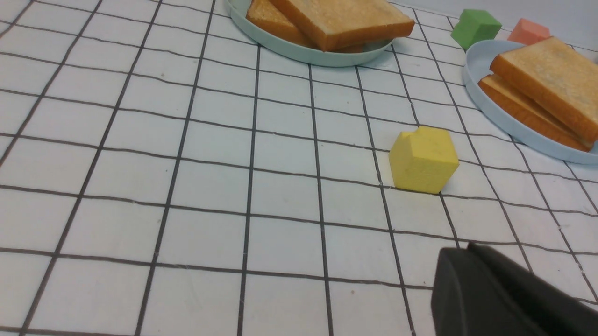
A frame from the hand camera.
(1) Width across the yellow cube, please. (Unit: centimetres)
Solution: 5.4
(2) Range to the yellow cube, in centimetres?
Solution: 29.3
